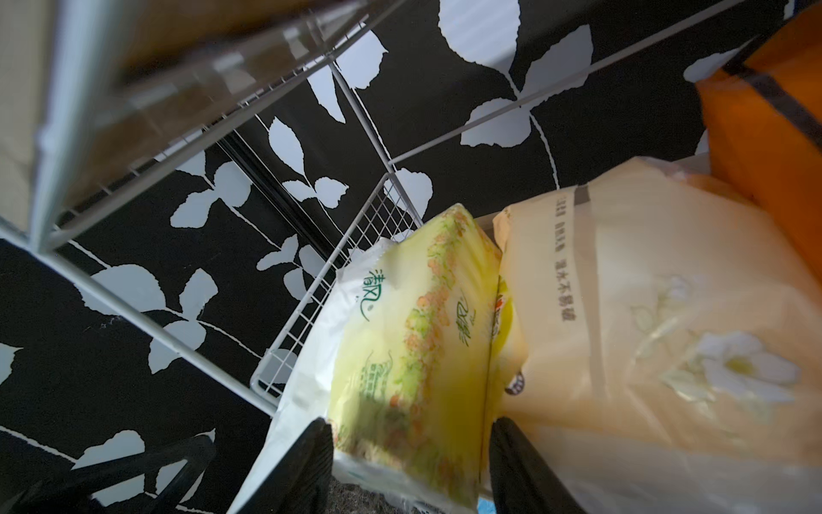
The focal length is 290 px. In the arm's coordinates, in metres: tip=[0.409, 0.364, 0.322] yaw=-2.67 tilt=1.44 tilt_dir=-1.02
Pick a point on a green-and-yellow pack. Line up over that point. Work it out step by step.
Green-and-yellow pack: at (414, 356)
Where the gripper would land: (408, 428)
Error right in the picture: about 0.008 m
Error up in the picture: about 0.017 m
Picture right, in the arm's axes = (cos(yaw), sin(yaw)) = (cos(-2.67), sin(-2.67)) = (-0.891, -0.454)
Picture up, in the arm's axes = (-sin(yaw), cos(yaw)) = (0.454, -0.891)
Move = error right * picture right + error up * picture up = 0.008 * (-0.891, -0.454) + 0.017 * (0.454, -0.891) = (0.001, -0.019) m
Goal = tip + move = (0.409, 0.364) + (0.001, -0.019) = (0.410, 0.345) m
Distance to move = sqrt(0.001^2 + (-0.019)^2) = 0.019 m
Lined up before moving (within 0.02 m)? 0.019 < 0.02, so yes
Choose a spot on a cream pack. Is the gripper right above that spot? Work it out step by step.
Cream pack: at (645, 311)
Where the gripper would land: (408, 428)
Error right in the picture: about 0.075 m
Error up in the picture: about 0.007 m
Picture right, in the arm's axes = (cos(yaw), sin(yaw)) = (cos(-2.67), sin(-2.67)) = (-0.891, -0.454)
Picture up, in the arm's axes = (-sin(yaw), cos(yaw)) = (0.454, -0.891)
Move = error right * picture right + error up * picture up = 0.075 * (-0.891, -0.454) + 0.007 * (0.454, -0.891) = (-0.064, -0.040) m
Goal = tip + move = (0.409, 0.364) + (-0.064, -0.040) = (0.345, 0.324) m
Distance to move = sqrt((-0.064)^2 + (-0.040)^2) = 0.075 m
Lined up (within 0.02 m)? 0.075 >= 0.02, so no
